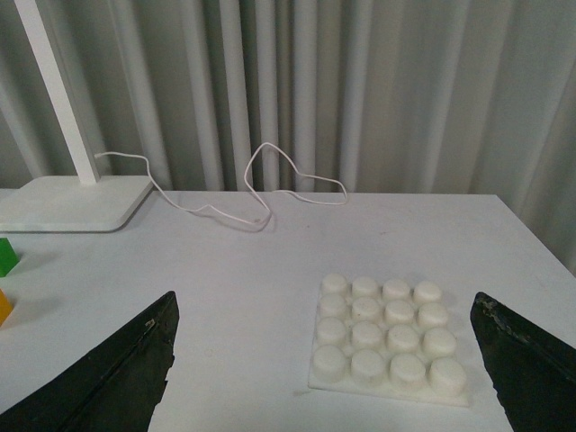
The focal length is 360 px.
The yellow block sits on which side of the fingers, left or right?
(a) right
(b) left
b
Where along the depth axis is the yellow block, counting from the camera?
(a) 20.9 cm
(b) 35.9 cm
b
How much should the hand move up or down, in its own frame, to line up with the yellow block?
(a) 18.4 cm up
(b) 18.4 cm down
b
